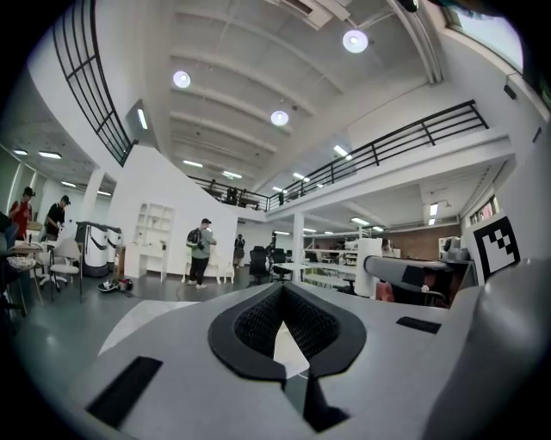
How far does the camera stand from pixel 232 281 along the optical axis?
3.28 m

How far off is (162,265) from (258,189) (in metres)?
6.30

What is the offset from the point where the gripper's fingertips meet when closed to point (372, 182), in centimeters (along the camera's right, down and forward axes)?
(205.0, -85.7, 232.3)

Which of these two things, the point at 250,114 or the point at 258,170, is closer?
the point at 250,114

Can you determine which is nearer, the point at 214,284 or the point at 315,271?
the point at 214,284

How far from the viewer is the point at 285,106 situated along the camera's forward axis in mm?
3952

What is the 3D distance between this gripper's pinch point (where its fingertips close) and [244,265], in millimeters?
6288

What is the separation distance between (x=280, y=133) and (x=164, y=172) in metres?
4.83

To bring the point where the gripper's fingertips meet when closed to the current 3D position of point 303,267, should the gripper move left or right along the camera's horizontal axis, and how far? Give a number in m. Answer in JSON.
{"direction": "right", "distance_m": 0.586}

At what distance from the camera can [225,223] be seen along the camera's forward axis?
380.7 centimetres

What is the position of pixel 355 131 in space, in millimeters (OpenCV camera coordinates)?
(2228, -2537, 2982)

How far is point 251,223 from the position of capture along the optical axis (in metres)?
6.34

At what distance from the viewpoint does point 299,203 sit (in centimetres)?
412.2

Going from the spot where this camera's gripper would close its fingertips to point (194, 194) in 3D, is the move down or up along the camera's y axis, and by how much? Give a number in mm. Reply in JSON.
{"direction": "up", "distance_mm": 765}

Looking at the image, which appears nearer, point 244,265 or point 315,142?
point 315,142

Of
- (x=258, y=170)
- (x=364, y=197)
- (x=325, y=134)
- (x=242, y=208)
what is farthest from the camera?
(x=258, y=170)

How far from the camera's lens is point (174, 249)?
9.367 ft

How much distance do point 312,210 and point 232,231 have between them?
8.352 ft

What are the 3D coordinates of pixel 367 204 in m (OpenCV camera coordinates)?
(2.807, -0.451, 3.636)

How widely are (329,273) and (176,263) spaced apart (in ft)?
15.45

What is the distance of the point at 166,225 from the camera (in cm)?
280.7

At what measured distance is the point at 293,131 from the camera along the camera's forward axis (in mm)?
5084

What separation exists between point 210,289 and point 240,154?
21.225 feet

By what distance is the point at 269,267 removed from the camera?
139.90 inches

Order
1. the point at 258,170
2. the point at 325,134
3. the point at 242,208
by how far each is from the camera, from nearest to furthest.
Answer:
the point at 325,134 < the point at 242,208 < the point at 258,170

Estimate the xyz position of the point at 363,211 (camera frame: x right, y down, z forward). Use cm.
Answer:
(282.1, -24.4, 384.7)

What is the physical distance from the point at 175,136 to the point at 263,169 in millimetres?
5081
